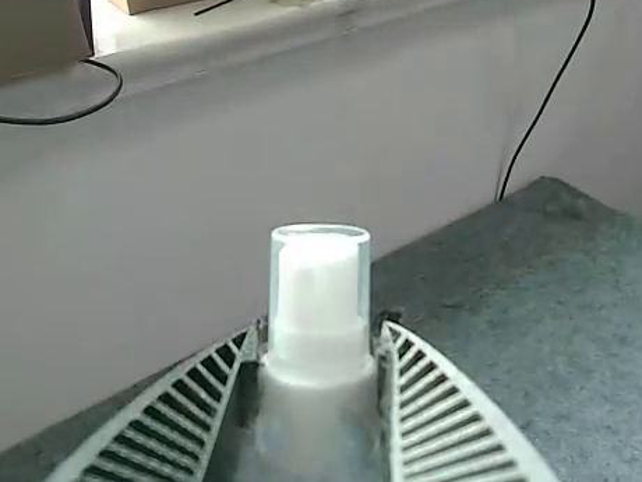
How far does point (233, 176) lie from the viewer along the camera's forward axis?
0.477m

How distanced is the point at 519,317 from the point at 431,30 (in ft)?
0.824

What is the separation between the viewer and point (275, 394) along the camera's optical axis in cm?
12.6

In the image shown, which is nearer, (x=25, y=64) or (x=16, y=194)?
(x=25, y=64)

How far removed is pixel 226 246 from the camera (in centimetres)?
50.4

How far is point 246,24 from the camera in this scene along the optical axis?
15.78 inches

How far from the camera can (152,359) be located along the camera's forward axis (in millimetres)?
507

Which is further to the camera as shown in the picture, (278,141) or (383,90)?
(383,90)

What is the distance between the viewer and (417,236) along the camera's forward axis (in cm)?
64.5

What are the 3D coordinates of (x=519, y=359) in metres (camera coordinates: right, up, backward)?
(0.156, -0.093, -0.503)

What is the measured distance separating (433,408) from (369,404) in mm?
24

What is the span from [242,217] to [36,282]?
0.160 metres

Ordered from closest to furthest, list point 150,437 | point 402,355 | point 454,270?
point 150,437 < point 402,355 < point 454,270

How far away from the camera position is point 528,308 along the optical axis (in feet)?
1.814

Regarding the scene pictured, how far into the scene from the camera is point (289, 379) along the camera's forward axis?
12.4 centimetres

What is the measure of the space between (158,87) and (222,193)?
99 millimetres

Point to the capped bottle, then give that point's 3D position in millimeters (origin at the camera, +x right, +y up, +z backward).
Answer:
(311, 444), at (-2, -42, -129)

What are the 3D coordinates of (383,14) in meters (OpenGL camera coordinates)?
(0.045, 0.165, -0.465)
